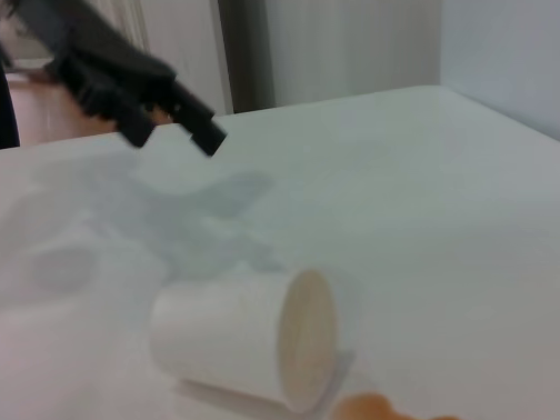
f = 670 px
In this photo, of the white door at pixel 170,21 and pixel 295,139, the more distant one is the white door at pixel 170,21.
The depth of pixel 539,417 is 13.2 inches.
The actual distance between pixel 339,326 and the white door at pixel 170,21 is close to 72.3 inches.
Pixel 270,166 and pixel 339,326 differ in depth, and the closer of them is pixel 339,326.
